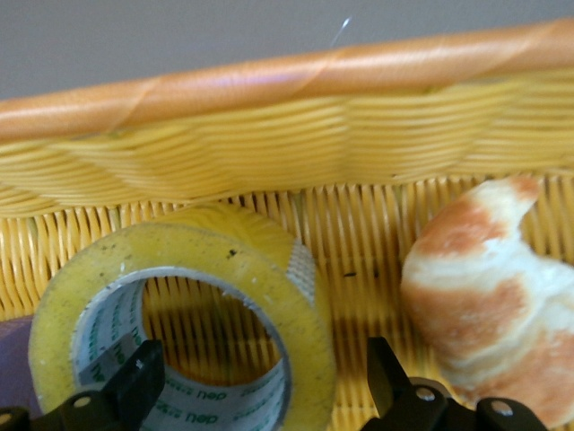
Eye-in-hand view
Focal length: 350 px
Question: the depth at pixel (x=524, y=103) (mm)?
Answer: Roughly 96 millimeters from the viewpoint.

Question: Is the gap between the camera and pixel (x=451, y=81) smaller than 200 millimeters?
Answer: yes

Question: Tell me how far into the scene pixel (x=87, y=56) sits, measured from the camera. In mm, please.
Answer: The depth is 157 millimeters.

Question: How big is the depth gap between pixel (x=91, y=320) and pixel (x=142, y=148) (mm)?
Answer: Depth difference is 22 millimeters.

